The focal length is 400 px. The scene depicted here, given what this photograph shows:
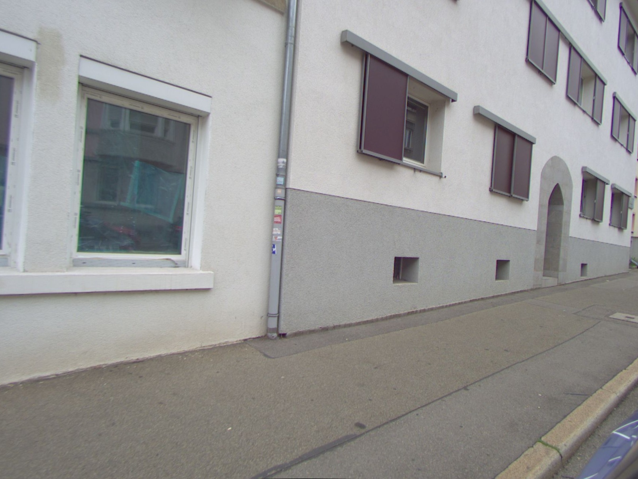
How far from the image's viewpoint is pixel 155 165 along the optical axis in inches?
151

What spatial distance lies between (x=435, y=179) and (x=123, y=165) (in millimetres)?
4713

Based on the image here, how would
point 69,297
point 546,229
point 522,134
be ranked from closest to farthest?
point 69,297, point 522,134, point 546,229

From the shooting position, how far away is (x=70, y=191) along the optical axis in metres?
3.21

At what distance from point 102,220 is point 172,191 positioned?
2.37 ft

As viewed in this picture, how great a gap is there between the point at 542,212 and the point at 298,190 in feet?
24.7

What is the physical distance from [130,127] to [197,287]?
1605 mm

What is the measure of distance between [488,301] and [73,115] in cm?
708

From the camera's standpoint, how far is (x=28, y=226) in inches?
119

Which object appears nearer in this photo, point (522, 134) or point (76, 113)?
point (76, 113)

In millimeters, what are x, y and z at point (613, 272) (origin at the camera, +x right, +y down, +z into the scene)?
(10283, 1096, 14196)

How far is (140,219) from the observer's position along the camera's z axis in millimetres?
3803

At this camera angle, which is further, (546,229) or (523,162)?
(546,229)

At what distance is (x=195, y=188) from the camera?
410 centimetres

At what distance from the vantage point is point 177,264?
157 inches

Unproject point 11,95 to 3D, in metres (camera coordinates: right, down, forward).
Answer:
(-2.44, -1.10, 3.05)

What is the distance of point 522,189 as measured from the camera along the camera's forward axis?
8.53 m

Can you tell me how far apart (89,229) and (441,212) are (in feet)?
17.0

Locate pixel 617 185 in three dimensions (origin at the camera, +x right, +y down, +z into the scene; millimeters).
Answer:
(10379, -1834, 14112)

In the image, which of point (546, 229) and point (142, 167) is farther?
point (546, 229)

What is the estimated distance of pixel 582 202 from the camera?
13.1m

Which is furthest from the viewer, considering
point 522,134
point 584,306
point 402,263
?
point 522,134

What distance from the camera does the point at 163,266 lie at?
388 cm
